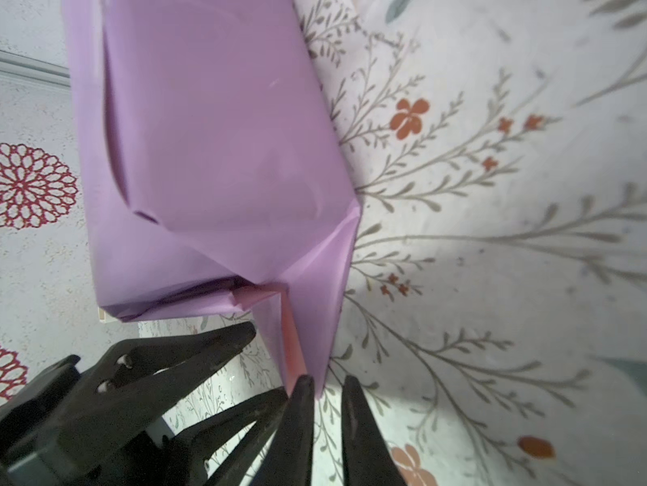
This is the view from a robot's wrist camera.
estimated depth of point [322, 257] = 13.0 centimetres.
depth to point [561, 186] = 6.6 centimetres.
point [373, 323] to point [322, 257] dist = 3.7 centimetres.
